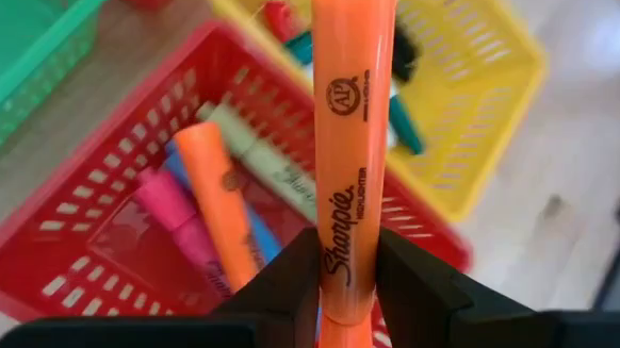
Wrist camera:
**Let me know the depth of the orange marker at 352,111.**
That's 6.3 cm.

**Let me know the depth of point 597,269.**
That's 27.6 cm.

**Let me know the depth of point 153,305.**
That's 15.0 cm.

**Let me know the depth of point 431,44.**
That's 21.1 cm.

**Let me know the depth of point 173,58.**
That's 11.4 cm.

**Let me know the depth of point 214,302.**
That's 16.6 cm.

